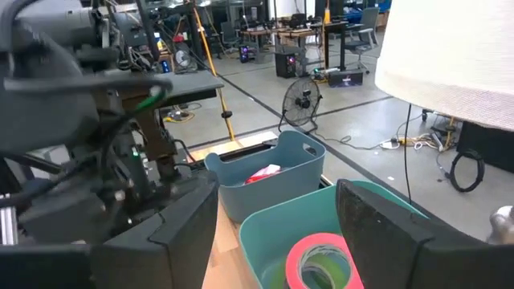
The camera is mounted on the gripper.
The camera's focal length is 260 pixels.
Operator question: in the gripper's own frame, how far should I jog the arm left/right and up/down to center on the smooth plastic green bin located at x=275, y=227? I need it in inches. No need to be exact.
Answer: 1 in right; 10 in down
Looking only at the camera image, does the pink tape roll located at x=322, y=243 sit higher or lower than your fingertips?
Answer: lower
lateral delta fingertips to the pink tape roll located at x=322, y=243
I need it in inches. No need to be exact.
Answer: 4 in right
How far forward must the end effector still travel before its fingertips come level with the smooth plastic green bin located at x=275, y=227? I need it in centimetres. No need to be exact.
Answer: 29 cm
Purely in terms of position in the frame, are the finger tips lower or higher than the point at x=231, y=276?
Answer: higher
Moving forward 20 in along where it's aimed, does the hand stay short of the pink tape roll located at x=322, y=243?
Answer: no
